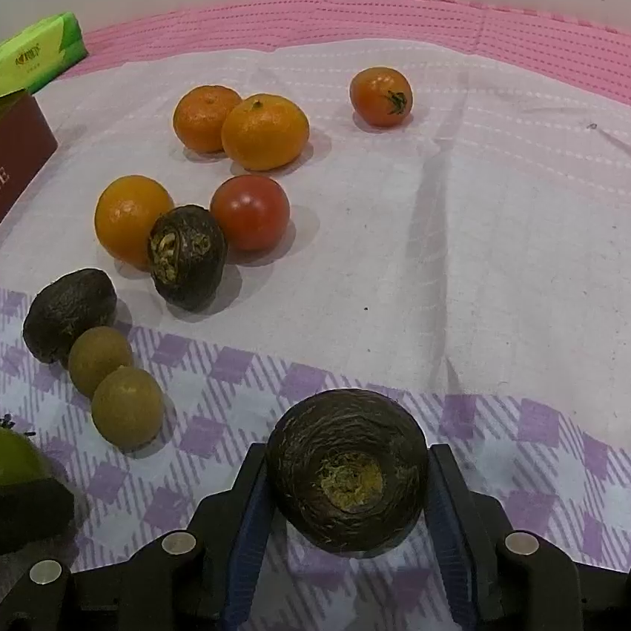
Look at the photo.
(1) Need the closer of the smaller orange-red tomato @ [248, 205] and the green tissue pack to the camera.
Solution: The smaller orange-red tomato
(2) Is the dark oval fruit @ [347, 453]'s width bigger than 1.9 centimeters?
Solution: Yes
(3) Tell me which of the dark oval fruit @ [347, 453] and the dark wrinkled fruit @ [187, 242] is more distant from the lens.
Solution: The dark wrinkled fruit
